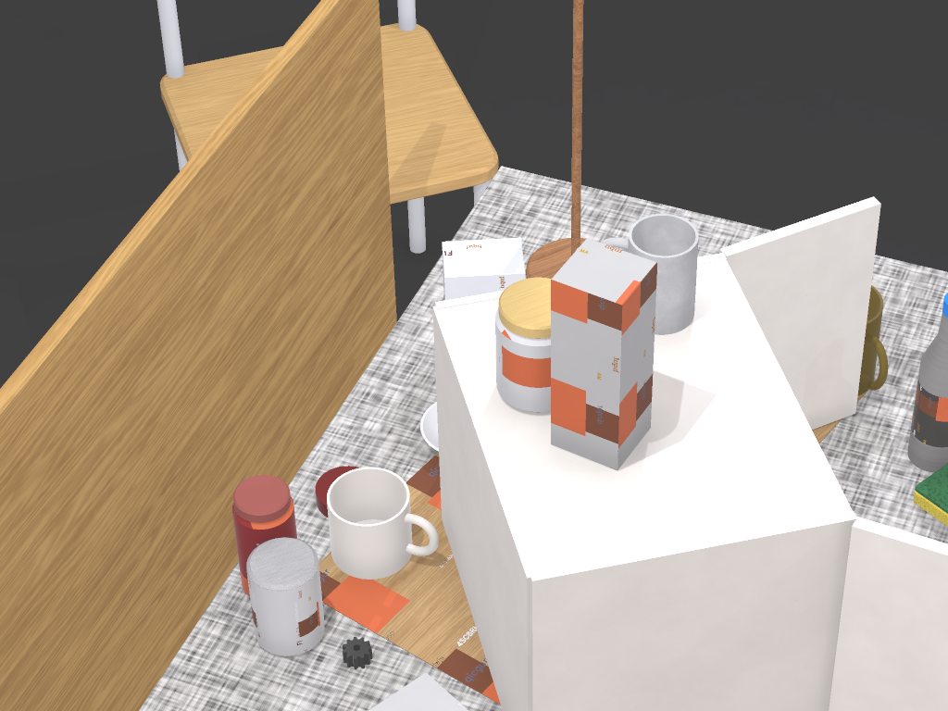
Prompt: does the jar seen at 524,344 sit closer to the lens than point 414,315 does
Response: yes

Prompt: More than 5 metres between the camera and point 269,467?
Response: no

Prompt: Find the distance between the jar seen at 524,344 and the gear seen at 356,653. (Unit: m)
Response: approx. 0.43 metres

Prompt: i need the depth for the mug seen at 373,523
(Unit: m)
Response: approx. 2.58 metres

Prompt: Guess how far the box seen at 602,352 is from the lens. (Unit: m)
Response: approx. 2.11 metres

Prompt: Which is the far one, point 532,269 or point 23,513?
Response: point 532,269

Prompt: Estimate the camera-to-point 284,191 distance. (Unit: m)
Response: approx. 2.85 metres

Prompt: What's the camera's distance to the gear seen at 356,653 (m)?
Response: approx. 2.43 metres

